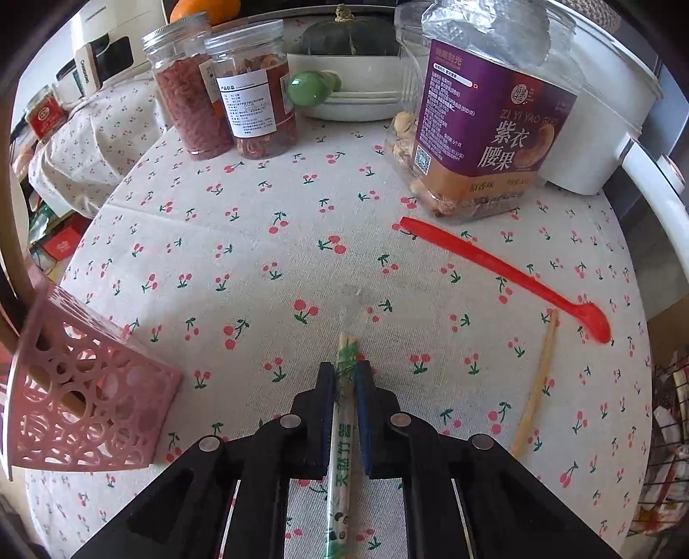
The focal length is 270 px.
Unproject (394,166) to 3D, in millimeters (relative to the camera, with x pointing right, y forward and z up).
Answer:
(36, 177, 102)

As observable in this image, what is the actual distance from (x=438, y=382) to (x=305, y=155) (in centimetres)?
19.2

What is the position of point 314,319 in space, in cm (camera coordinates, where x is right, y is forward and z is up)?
(-1.7, 13.8, -0.9)

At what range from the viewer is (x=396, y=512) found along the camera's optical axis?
96mm

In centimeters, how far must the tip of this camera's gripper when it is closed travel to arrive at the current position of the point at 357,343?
1.7

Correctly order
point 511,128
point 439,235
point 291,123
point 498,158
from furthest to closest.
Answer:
point 291,123, point 439,235, point 498,158, point 511,128

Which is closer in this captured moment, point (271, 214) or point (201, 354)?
point (201, 354)

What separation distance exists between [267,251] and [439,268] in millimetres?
104

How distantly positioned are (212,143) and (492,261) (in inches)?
9.78

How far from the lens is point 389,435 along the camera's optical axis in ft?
0.25

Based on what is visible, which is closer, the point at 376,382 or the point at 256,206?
the point at 376,382

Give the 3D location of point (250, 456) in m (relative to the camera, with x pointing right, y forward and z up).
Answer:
(-0.027, 0.063, -0.044)

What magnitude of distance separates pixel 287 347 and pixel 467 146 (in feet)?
0.46

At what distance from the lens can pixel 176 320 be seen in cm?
13.7

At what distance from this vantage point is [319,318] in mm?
138

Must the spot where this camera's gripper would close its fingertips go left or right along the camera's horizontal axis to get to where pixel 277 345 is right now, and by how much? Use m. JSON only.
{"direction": "left", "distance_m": 0.037}

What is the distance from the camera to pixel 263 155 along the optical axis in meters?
0.19

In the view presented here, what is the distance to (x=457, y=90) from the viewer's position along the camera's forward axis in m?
0.09

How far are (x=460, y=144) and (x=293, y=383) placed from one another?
0.15 meters

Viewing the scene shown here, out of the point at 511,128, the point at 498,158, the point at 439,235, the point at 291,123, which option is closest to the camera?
the point at 511,128

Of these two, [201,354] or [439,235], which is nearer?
[201,354]

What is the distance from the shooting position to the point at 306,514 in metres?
0.10

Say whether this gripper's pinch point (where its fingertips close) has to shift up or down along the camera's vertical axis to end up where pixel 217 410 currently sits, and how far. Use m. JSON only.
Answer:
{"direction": "down", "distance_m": 0.020}

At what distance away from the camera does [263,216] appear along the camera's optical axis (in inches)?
6.57

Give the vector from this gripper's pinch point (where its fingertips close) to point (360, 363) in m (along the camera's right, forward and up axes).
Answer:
(0.005, -0.009, 0.008)

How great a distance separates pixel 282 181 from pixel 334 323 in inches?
4.67

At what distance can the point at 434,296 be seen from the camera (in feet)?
0.47
